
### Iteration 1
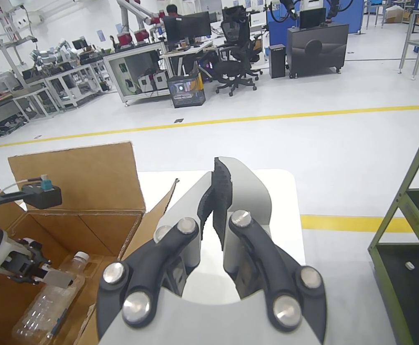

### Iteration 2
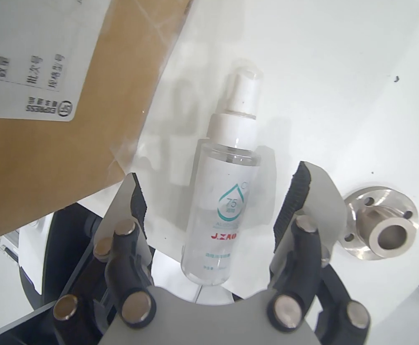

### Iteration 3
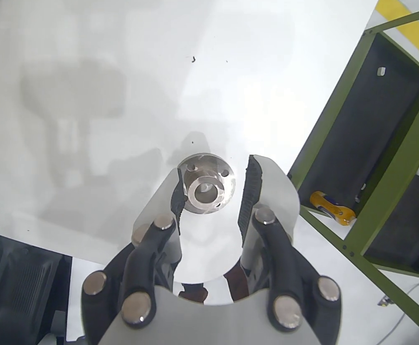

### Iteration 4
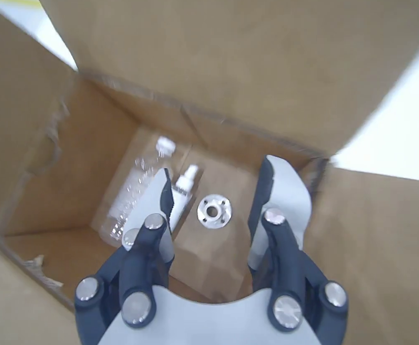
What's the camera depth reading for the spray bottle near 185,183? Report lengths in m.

0.33 m

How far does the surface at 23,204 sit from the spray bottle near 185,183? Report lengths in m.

0.21 m

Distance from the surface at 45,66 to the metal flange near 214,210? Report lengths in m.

0.29 m

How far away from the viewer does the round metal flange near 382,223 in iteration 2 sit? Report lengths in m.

0.12 m

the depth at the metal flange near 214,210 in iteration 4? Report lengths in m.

0.33 m

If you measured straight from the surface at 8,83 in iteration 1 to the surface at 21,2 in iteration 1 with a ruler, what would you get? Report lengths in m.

2.87 m

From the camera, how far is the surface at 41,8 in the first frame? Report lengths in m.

5.29 m

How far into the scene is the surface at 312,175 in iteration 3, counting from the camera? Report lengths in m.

0.76 m

